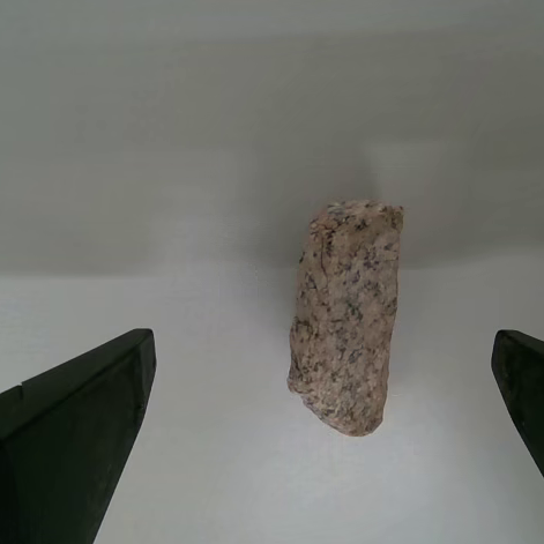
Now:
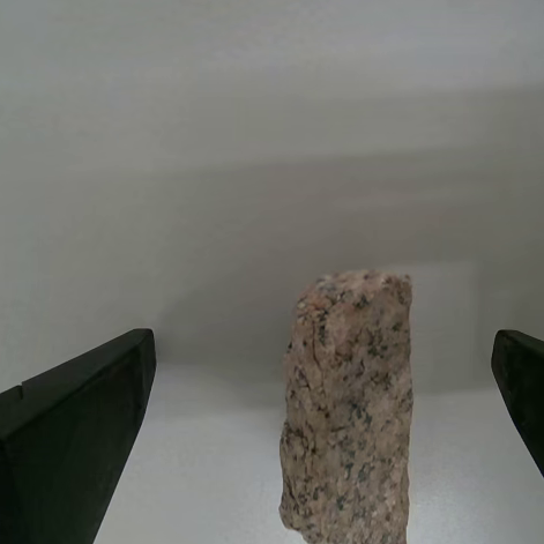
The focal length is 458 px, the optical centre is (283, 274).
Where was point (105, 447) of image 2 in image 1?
on the gripper
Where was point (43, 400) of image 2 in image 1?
on the gripper
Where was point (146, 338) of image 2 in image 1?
on the gripper
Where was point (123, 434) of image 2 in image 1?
on the gripper
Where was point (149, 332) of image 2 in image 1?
on the gripper
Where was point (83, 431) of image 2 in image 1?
on the gripper
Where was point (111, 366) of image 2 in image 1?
on the gripper
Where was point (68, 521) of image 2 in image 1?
on the gripper
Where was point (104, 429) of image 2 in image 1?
on the gripper
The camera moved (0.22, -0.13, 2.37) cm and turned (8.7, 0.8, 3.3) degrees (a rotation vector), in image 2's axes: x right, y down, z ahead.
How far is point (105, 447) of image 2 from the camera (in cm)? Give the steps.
Same point in image 1: it moves with the camera, so can't triangulate
Depth ≈ 8.4 cm
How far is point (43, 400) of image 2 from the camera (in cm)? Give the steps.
Same point in image 1: it moves with the camera, so can't triangulate
Depth ≈ 6.9 cm
